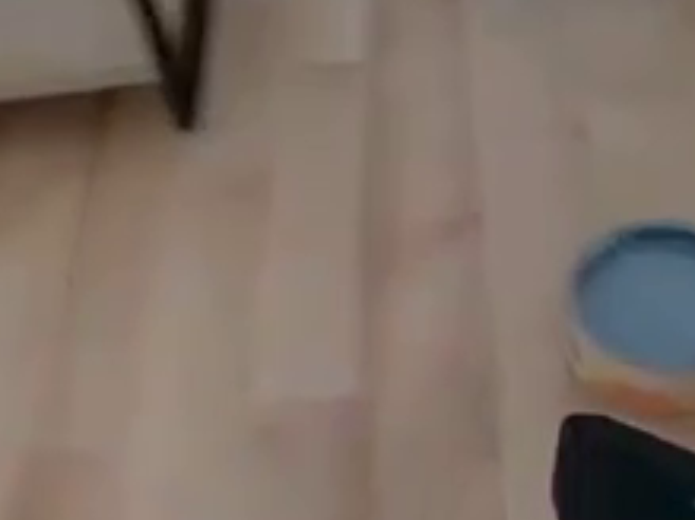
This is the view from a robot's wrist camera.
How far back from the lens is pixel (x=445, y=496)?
about 15.0 inches
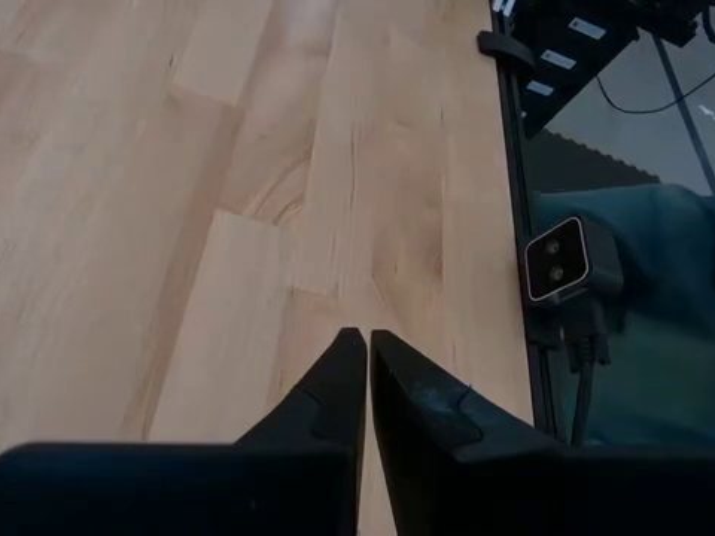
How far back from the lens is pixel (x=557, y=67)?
about 25.8 inches
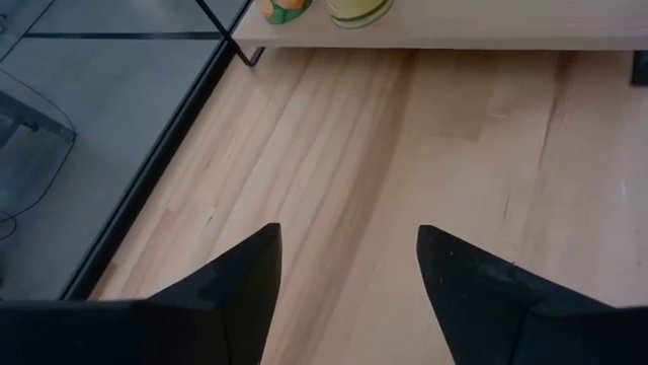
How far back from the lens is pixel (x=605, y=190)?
about 8.9 inches
